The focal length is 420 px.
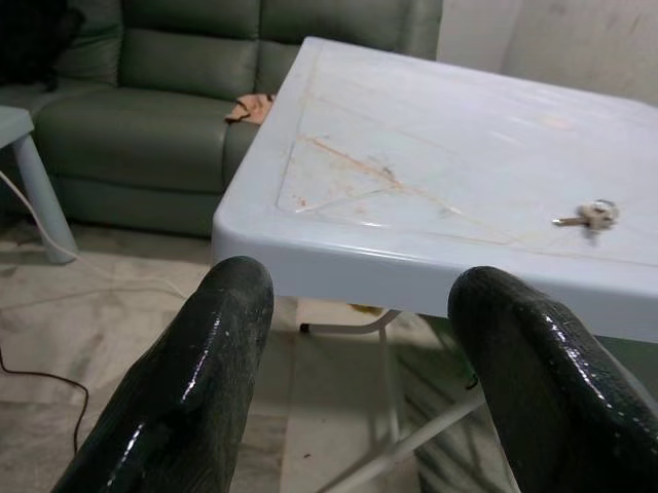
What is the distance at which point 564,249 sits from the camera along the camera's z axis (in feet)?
0.984

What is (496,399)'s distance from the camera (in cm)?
8.3

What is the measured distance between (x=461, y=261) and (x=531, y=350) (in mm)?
202

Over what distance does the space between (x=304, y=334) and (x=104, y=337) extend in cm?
50.0

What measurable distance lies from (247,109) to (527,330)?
129.8 cm

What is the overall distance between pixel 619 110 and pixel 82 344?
4.097ft

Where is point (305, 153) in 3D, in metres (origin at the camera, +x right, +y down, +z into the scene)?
(-0.023, -0.079, 0.363)

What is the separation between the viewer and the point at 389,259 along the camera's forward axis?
10.21 inches

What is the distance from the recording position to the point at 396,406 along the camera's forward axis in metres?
0.983

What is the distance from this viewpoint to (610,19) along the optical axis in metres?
1.213

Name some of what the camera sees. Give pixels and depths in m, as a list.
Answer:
- keys [588,216]: 0.339 m

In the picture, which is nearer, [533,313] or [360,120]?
[533,313]

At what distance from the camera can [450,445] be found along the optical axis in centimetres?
93.9

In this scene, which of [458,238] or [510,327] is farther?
[458,238]

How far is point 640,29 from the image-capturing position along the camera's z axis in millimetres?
1096

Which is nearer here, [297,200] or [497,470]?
[297,200]

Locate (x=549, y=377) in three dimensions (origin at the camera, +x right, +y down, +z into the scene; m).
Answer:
(0.033, 0.021, 0.064)

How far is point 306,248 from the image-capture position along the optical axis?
0.839ft
